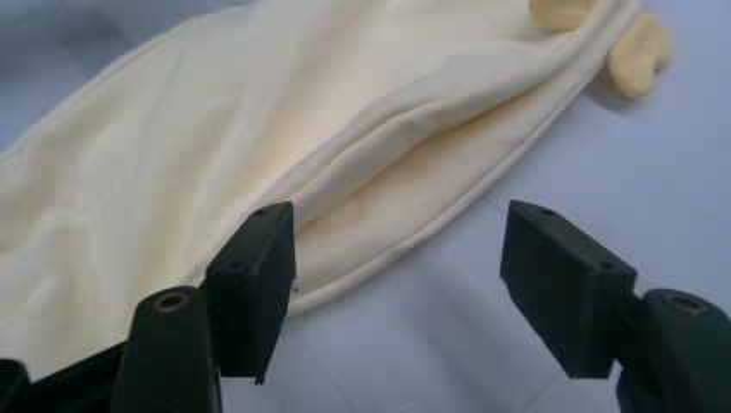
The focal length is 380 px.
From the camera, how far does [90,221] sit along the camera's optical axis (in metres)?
0.163

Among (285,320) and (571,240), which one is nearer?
(571,240)

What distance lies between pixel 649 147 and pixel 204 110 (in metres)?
0.195

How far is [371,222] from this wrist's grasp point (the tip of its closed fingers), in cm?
3.5

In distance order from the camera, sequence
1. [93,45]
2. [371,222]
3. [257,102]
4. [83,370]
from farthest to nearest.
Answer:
[93,45] > [257,102] > [371,222] > [83,370]

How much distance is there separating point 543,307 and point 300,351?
93 mm

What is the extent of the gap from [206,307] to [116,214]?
0.407 feet

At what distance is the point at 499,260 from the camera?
0.483 feet

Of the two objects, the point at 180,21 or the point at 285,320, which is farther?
the point at 180,21

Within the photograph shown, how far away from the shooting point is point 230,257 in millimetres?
72

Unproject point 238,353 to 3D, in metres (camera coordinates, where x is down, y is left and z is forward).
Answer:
(0.027, 0.023, 0.070)

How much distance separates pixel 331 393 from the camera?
133mm

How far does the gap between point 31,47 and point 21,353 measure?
0.822 feet

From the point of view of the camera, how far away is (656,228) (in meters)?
0.144

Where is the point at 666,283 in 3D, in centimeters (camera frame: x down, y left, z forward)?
(2.7, -10.9, 13.4)

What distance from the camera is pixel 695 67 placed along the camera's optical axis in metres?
0.176

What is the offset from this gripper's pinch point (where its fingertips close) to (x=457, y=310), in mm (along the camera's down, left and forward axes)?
(31, -26, 29)

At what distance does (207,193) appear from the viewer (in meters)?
0.149

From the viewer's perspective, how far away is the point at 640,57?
6.35 inches

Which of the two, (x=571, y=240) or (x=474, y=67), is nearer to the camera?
(x=571, y=240)

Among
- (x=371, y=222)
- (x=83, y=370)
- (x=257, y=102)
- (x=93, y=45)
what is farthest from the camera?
(x=93, y=45)

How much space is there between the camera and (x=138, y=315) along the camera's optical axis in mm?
61

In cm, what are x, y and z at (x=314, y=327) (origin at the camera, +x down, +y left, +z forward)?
(4.7, 1.9, 14.5)

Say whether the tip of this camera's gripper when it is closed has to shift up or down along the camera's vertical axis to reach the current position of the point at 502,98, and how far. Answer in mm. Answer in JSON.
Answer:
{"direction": "up", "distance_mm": 51}

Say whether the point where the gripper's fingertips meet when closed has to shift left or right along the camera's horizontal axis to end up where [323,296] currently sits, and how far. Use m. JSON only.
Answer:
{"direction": "left", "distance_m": 0.025}

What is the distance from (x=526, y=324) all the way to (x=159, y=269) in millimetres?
137

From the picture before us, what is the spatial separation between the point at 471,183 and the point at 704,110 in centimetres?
11.3
